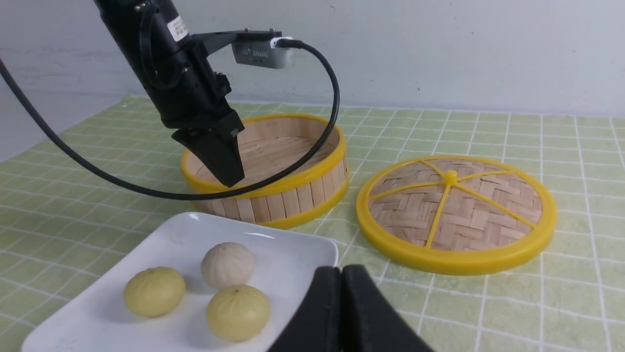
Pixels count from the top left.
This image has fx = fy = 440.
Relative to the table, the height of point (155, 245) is 16mm.
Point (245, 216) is 22mm above the table.
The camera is 317mm above the table.
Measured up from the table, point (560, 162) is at 0mm.
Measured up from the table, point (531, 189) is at 21mm.
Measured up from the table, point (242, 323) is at 30mm.
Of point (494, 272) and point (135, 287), point (494, 272) is lower.
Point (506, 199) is 28mm above the table.
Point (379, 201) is 21mm above the table.
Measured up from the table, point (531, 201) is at 22mm.
